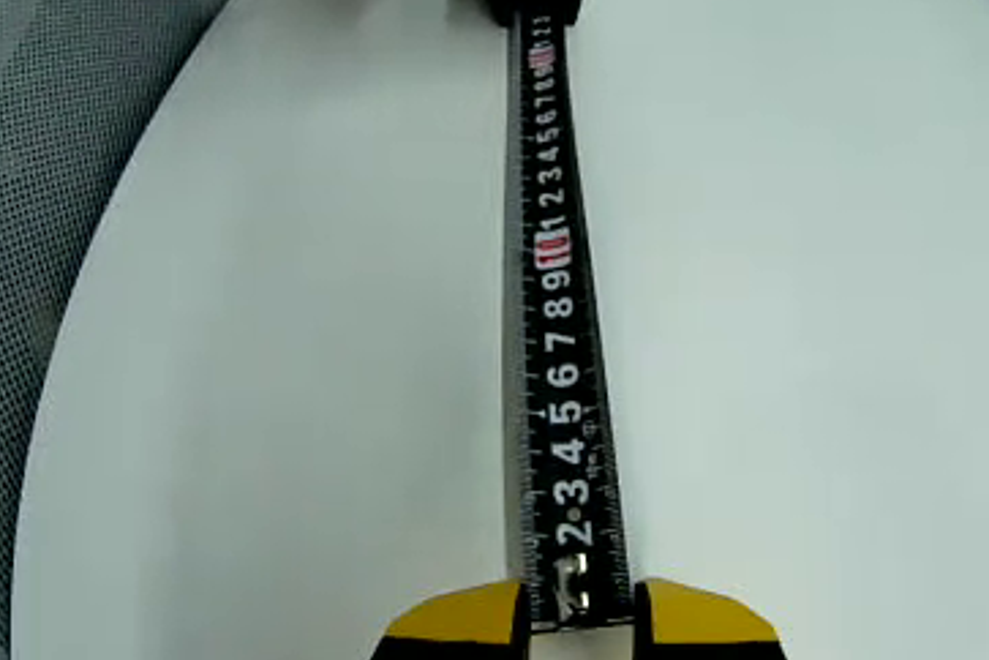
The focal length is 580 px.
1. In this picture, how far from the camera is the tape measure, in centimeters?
11.7 cm
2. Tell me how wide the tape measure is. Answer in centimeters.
2.5 cm
